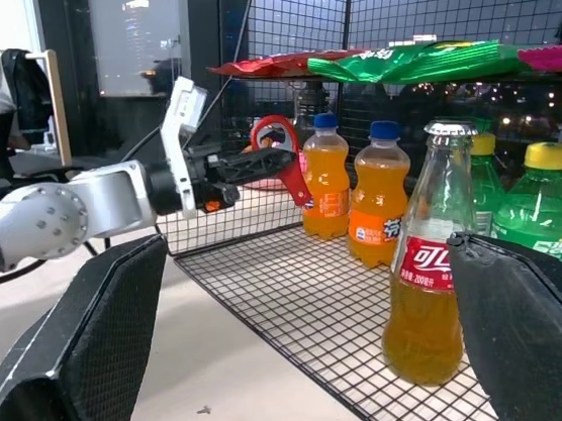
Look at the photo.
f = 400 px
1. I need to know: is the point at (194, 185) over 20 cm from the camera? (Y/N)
Y.
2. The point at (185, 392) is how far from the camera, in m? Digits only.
0.273
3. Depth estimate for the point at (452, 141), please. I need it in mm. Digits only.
250
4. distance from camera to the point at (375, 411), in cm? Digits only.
26.2
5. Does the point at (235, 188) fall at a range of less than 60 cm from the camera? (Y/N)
Y.
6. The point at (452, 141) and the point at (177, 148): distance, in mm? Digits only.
219
